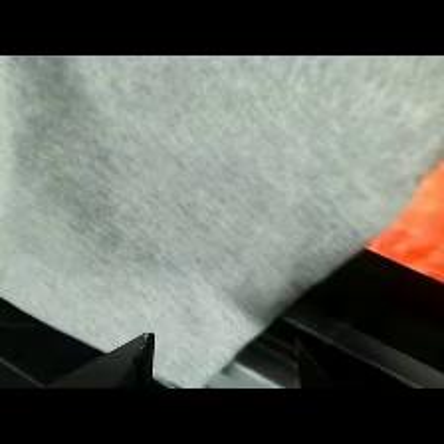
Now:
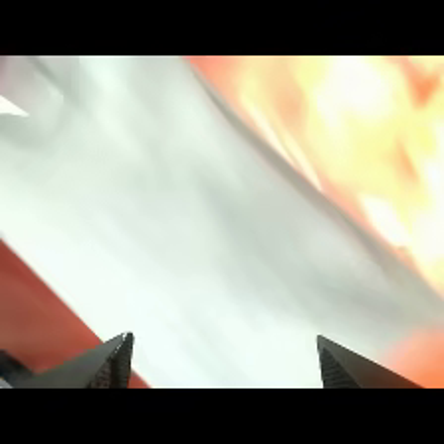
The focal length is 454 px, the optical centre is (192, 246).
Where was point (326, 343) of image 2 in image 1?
on the gripper
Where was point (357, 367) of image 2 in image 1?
on the gripper
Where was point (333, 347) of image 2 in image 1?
on the gripper
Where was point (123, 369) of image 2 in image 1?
on the gripper
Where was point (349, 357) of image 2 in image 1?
on the gripper
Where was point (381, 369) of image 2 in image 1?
on the gripper
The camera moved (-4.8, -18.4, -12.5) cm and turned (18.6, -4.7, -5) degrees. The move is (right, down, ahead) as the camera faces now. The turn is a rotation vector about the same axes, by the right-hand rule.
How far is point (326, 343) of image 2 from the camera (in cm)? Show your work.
Same point in image 1: it moves with the camera, so can't triangulate
Depth by eye ≈ 18.4 cm
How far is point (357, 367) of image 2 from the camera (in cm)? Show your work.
Same point in image 1: it moves with the camera, so can't triangulate
Depth by eye ≈ 15.6 cm
